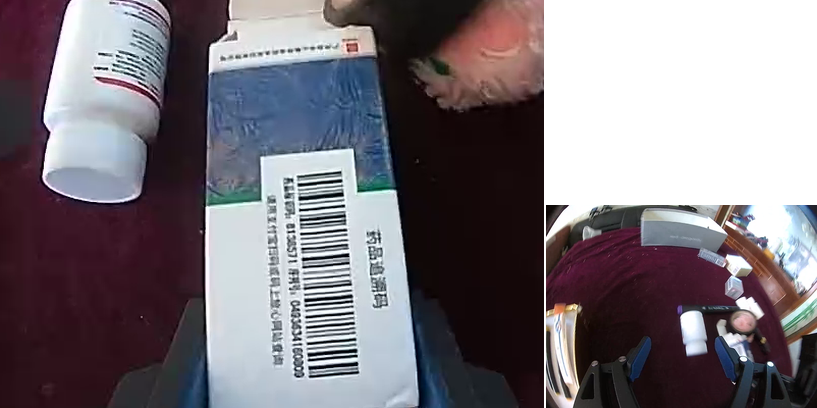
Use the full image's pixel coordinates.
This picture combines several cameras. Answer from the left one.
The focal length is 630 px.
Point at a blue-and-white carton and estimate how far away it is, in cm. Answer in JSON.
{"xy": [301, 248], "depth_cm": 10.5}
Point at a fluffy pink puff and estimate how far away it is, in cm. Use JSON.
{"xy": [511, 13], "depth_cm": 11.8}
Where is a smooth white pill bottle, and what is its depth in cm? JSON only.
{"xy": [110, 95], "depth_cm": 17.3}
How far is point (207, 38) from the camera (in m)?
0.198
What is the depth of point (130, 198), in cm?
18.6
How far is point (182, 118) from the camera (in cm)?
19.0
